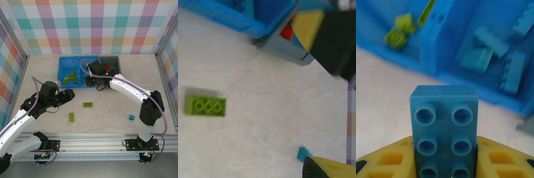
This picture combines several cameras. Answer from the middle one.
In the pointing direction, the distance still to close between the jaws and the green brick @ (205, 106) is 194 millimetres.
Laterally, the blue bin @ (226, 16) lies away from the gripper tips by 18 millimetres left.
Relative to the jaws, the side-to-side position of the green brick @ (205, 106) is 51 millimetres left.
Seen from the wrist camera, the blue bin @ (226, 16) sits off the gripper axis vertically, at 48 millimetres up.
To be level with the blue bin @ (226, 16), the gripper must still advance 253 millimetres.
